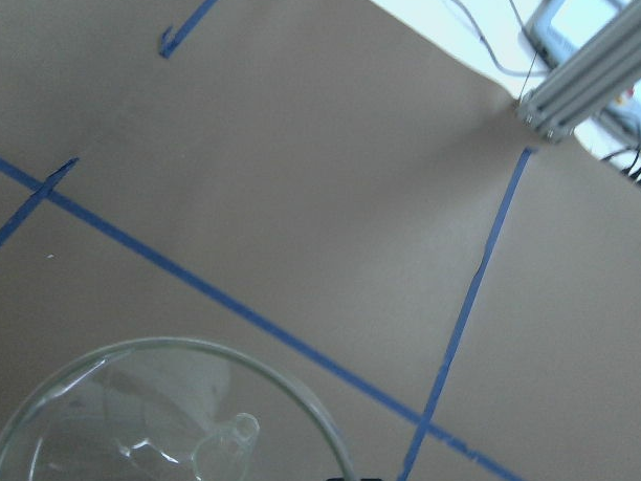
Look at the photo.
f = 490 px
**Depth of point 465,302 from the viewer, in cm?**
It's about 50.2 cm away.

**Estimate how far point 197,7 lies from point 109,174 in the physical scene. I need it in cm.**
That's roughly 22.7 cm.

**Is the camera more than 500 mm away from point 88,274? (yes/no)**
no

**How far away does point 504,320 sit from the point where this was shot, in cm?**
Depth: 50.6 cm.

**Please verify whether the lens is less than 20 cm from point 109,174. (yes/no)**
no

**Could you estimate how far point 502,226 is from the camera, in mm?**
I'd say 538 mm.

